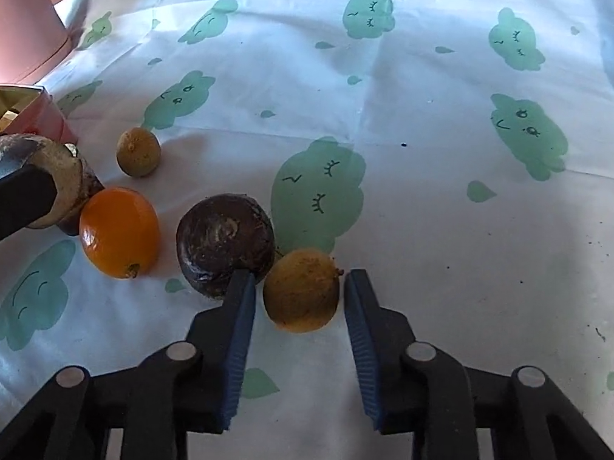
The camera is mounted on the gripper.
**Question:** In the camera view, does sliding the round yellow-brown fruit at x=300, y=293 away from the shiny orange at x=118, y=222 mean moving it right or left?
**Answer:** Right.

**Question:** If the items were numbered upward starting from the bottom of the picture, which of the round yellow-brown fruit at x=300, y=293 or the shiny orange at x=118, y=222 gets the larger number?
**Answer:** The shiny orange.

**Question:** Which of the shiny orange at x=118, y=222 or the pink kettle at x=0, y=14 does not have the other one to its left, from the camera's view?
**Answer:** The pink kettle.

**Question:** Which side of the round yellow-brown fruit at x=300, y=293, right or left, should a spoon go if it must sit between the round yellow-brown fruit at x=300, y=293 and the pink kettle at x=0, y=14 in the picture?
**Answer:** Left.

**Question:** A scan reads the image's pixels row by row starting from the bottom. Which does it reach first, the pink kettle at x=0, y=14 or the round yellow-brown fruit at x=300, y=293?
**Answer:** The round yellow-brown fruit.

**Question:** If the arm drove the camera straight at either of the shiny orange at x=118, y=222 or the pink kettle at x=0, y=14 at the same speed, which would leave less time to stop before impact?
**Answer:** The shiny orange.

